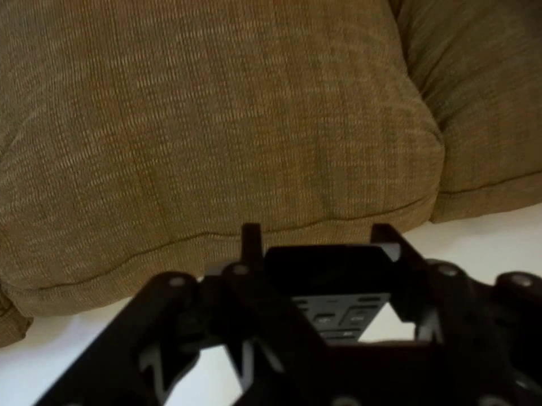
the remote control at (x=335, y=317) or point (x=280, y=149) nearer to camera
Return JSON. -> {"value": "remote control at (x=335, y=317)"}
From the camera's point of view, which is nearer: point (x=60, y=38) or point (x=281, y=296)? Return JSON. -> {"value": "point (x=281, y=296)"}
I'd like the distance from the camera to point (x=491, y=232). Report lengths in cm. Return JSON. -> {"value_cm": 66}
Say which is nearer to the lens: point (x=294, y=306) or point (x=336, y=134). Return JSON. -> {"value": "point (x=294, y=306)"}
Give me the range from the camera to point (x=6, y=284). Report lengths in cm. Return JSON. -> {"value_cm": 45}
